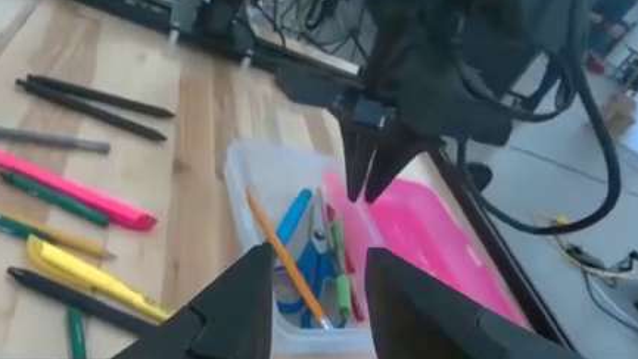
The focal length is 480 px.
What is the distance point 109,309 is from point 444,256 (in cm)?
36.4

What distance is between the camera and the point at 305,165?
500 mm

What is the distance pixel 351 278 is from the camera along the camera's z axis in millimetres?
430

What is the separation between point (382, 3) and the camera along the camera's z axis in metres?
0.346

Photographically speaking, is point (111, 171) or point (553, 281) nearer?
point (111, 171)

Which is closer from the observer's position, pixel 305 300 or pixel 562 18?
pixel 562 18

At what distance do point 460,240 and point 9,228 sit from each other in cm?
43.4

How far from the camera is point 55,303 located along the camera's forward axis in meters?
0.282

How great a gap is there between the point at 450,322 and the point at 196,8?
69.4 cm

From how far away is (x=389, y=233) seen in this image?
0.524 metres

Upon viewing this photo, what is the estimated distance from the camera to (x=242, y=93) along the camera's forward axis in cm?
62.1

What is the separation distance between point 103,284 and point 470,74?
277 millimetres

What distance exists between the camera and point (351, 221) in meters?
0.477

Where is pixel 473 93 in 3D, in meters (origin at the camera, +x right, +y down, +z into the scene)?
(0.097, -0.054, 0.312)

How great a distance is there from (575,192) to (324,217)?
3.892m

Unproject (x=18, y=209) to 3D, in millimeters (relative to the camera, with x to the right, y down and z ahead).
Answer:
(-213, 22, 319)

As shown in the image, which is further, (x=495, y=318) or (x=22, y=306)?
(x=22, y=306)

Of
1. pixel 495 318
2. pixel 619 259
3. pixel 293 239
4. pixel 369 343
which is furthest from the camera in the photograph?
pixel 619 259

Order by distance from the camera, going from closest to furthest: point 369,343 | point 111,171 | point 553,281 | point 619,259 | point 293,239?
point 369,343 → point 111,171 → point 293,239 → point 553,281 → point 619,259

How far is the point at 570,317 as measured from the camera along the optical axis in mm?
2389

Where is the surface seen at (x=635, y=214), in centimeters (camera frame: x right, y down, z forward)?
(248.2, 27.4, 397.6)

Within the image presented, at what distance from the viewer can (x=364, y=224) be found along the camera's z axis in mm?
463

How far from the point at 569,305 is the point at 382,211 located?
232.1 centimetres
